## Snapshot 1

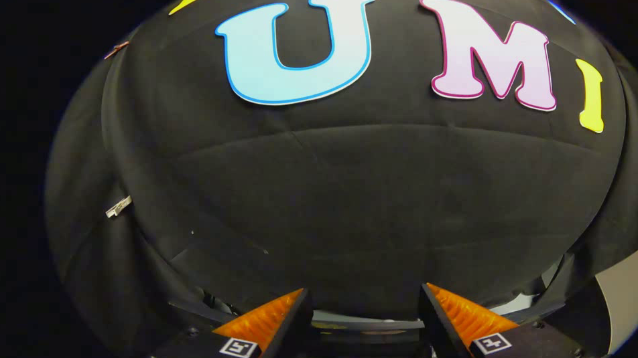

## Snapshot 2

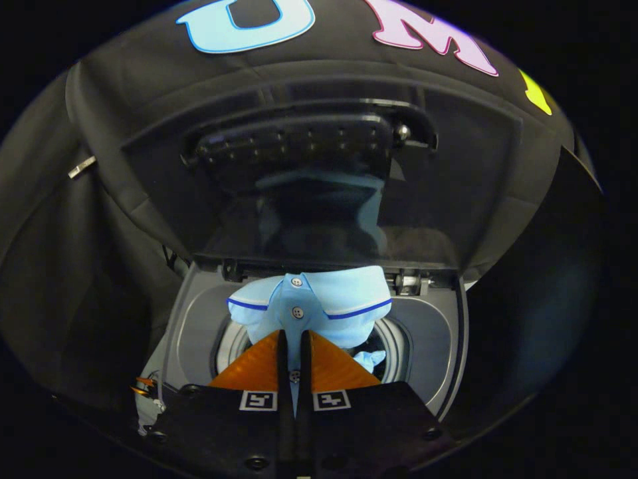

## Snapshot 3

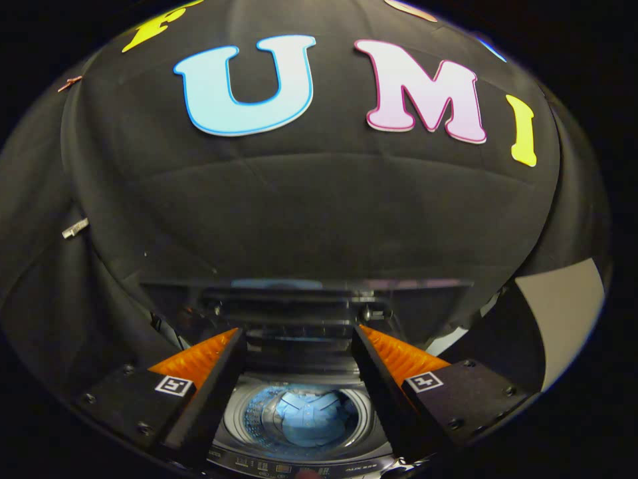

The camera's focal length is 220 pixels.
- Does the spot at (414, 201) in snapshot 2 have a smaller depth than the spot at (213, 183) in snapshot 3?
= Yes.
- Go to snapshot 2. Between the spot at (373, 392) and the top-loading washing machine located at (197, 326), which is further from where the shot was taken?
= top-loading washing machine located at (197, 326)
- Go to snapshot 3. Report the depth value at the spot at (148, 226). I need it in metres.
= 0.472
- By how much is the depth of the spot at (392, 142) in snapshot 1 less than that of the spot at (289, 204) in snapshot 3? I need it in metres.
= 0.085
